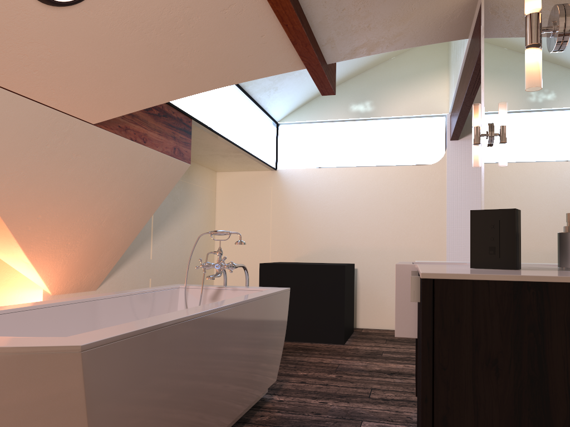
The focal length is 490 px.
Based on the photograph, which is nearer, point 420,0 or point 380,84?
point 420,0

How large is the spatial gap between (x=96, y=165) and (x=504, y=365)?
2558 mm

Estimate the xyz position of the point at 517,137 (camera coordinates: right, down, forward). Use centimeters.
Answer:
(88, -36, 187)

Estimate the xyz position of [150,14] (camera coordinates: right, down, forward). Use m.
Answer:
(-0.57, -0.93, 2.10)

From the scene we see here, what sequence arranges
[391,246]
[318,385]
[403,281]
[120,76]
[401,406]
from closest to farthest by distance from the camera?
[403,281], [120,76], [401,406], [318,385], [391,246]

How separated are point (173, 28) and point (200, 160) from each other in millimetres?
3396

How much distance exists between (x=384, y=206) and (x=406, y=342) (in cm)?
167

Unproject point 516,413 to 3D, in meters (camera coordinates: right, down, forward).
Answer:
(0.45, 0.35, 0.95)

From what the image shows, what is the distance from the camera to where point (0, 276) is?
3.49 metres

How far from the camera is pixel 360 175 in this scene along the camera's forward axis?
591 cm

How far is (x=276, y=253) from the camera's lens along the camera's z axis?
6111 millimetres

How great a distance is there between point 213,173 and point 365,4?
12.6 ft

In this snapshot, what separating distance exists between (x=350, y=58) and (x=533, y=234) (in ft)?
6.88

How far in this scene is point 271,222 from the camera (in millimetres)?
6148

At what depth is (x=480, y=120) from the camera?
2.56 metres

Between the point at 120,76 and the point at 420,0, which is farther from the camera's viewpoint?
the point at 420,0

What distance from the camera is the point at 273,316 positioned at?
2.83 m

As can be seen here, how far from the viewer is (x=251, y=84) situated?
5.00 metres

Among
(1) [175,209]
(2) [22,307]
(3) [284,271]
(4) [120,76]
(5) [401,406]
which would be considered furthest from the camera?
(1) [175,209]

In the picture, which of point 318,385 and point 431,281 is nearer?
point 431,281

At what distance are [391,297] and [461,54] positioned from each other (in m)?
2.74

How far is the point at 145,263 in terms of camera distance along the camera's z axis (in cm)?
468

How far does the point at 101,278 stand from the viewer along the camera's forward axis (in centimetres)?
390
